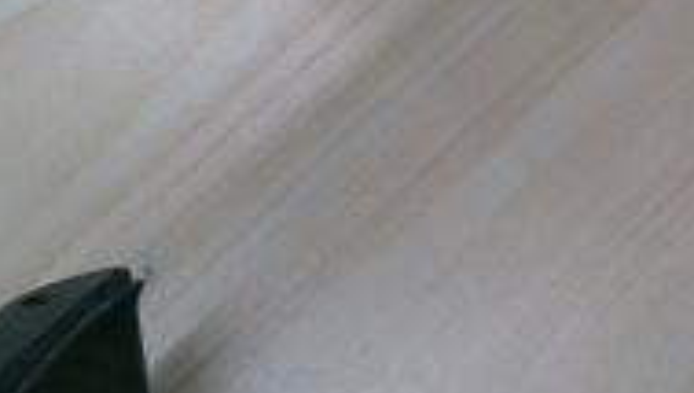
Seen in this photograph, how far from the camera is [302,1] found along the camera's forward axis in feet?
0.445

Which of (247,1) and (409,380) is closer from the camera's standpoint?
(409,380)

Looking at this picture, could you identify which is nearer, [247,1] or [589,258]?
[589,258]

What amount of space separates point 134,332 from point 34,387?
1.7 cm

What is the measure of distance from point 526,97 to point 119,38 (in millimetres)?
66

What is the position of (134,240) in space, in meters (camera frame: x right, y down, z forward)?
(-0.029, 0.006, 0.116)

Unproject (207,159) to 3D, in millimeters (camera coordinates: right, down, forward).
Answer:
(-20, -5, 122)

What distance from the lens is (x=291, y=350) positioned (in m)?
0.105

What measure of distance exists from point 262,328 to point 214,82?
4.2cm

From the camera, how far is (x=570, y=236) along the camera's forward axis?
109 mm

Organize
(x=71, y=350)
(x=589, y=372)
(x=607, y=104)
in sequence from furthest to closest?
(x=607, y=104)
(x=589, y=372)
(x=71, y=350)

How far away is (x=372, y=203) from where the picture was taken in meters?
0.115

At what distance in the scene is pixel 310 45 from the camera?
0.428ft

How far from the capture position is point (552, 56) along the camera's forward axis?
12.5 cm

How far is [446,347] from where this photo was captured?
0.103m

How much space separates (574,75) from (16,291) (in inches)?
3.41

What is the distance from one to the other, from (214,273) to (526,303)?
43 mm

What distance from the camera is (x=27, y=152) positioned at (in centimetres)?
12.6

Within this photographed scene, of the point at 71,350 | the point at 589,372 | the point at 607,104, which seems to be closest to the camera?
the point at 71,350

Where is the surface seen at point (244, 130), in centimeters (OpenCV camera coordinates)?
(-1.5, -1.0, 12.4)

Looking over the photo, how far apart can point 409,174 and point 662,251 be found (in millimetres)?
38

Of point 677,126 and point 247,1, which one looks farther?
point 247,1

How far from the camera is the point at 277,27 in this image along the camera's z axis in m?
0.133
